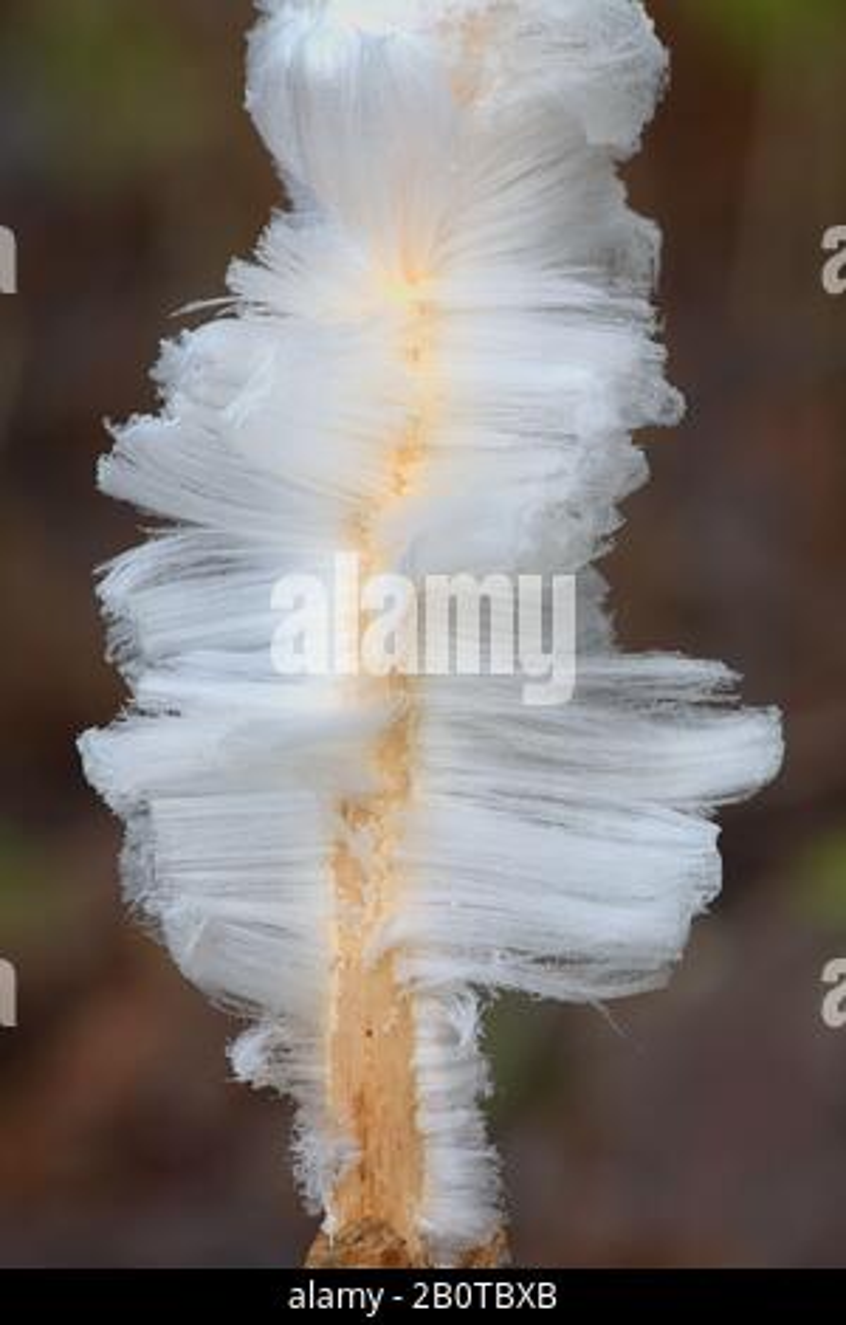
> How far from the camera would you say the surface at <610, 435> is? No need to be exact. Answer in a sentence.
Its depth is about 18 in.
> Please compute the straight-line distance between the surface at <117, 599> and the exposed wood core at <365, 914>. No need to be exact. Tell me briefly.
About 2 in, straight-line.
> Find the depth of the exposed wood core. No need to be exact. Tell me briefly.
Roughly 18 in from the viewpoint.
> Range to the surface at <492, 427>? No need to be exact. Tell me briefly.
About 18 in.
